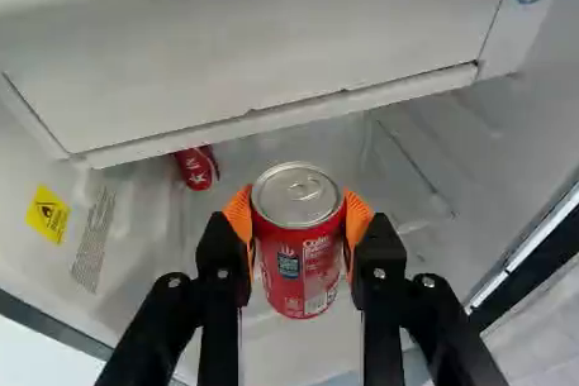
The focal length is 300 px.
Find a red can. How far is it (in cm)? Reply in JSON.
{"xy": [297, 203], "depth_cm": 15.8}
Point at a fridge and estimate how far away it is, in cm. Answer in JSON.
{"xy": [466, 48], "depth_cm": 24.9}
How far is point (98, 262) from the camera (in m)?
0.23
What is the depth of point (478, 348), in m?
0.10
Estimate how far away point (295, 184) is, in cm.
16.8
